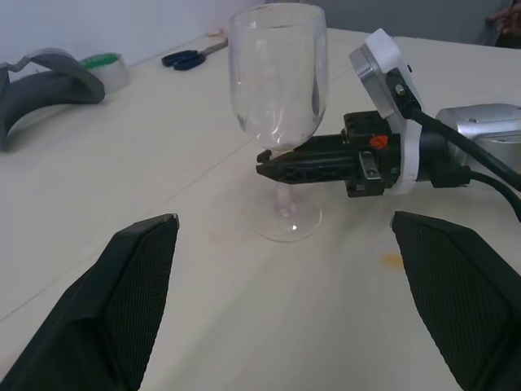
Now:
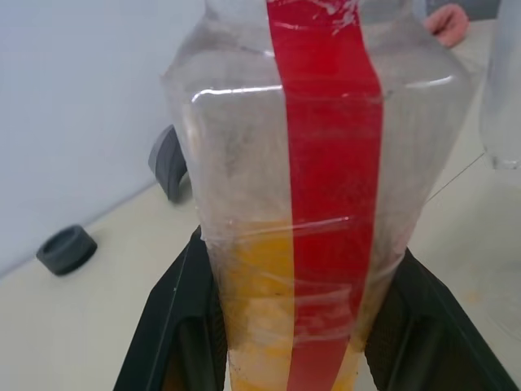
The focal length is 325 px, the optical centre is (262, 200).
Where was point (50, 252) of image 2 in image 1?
out of view
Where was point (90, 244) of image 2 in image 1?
out of view
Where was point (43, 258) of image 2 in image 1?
out of view
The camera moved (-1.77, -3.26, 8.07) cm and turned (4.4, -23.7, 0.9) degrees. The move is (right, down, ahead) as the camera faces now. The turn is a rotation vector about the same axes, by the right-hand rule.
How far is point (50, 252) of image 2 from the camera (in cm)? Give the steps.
Match in image 1: out of view, so can't triangulate
Depth by eye ≈ 44.9 cm
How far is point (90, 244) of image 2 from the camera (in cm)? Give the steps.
Match in image 1: out of view, so can't triangulate
Depth by eye ≈ 46.8 cm
